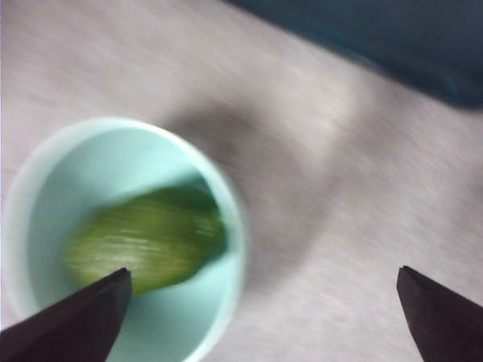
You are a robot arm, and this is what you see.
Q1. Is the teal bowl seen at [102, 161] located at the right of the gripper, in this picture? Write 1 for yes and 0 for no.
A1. 0

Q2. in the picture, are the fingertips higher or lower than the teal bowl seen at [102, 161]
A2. lower

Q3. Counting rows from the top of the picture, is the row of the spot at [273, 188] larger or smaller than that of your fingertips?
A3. smaller

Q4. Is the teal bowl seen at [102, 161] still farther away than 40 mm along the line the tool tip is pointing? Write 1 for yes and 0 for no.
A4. 1

